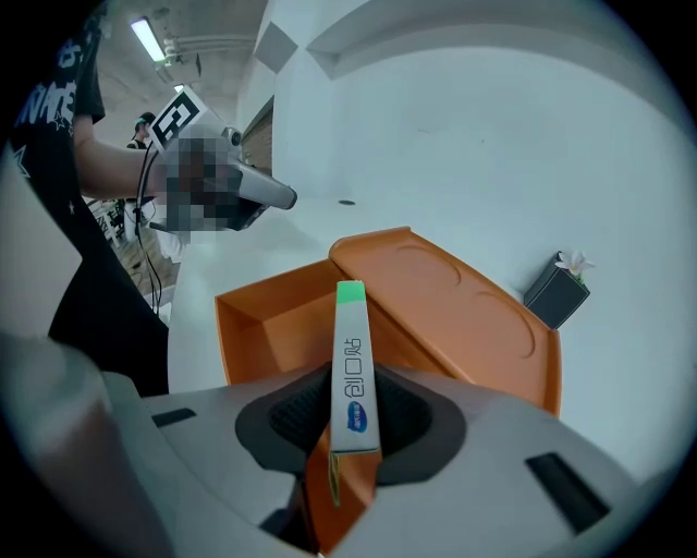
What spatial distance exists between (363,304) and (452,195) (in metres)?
0.523

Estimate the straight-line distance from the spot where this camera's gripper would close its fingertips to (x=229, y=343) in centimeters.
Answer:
13.4

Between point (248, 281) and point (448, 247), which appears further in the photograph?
point (448, 247)

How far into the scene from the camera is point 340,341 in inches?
3.91

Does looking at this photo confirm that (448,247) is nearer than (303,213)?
Yes

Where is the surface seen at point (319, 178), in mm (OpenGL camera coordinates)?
(-195, 657, -969)

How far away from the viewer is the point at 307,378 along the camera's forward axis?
0.077 m

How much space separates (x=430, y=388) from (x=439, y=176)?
1.959 feet

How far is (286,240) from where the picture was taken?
405mm

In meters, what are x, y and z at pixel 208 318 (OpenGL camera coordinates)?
(-0.218, -0.062, -0.206)

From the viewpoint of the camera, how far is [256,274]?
0.296 metres

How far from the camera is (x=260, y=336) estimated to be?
0.204 meters

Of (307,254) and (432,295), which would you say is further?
(307,254)

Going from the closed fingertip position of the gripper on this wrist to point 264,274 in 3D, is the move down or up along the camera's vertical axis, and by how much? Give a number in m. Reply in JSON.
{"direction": "up", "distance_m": 0.062}

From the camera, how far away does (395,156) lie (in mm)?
537

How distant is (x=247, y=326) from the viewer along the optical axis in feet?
0.687

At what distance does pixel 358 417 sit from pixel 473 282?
253mm

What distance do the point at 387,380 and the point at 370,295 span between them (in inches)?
4.29

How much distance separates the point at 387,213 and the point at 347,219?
199 mm

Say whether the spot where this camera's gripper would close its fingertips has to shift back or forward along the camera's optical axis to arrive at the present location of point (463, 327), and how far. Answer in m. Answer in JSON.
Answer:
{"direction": "forward", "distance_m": 0.054}

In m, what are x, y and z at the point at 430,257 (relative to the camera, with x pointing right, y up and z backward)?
(0.135, 0.035, -0.255)

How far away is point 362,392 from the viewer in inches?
3.14

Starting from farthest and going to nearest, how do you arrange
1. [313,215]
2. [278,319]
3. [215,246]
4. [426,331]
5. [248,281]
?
[313,215] > [215,246] > [248,281] > [278,319] > [426,331]

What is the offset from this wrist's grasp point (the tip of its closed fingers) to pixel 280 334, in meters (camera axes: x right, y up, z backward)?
(-0.088, -0.023, -0.104)

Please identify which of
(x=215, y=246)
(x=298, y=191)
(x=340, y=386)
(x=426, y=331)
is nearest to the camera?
(x=340, y=386)

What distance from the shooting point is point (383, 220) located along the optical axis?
2.067 feet

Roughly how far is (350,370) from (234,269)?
1.052 feet
